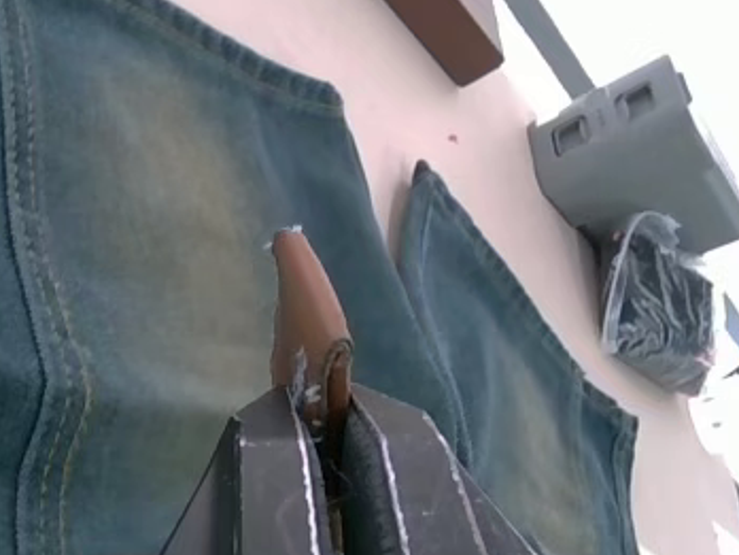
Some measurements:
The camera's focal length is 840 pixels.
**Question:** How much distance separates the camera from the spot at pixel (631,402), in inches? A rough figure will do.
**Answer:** 27

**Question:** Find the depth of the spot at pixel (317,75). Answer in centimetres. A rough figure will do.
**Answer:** 45

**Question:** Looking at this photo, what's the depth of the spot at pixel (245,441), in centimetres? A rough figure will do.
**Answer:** 8

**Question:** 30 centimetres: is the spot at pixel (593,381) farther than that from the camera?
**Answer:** Yes

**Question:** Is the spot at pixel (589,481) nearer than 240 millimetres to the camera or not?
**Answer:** No

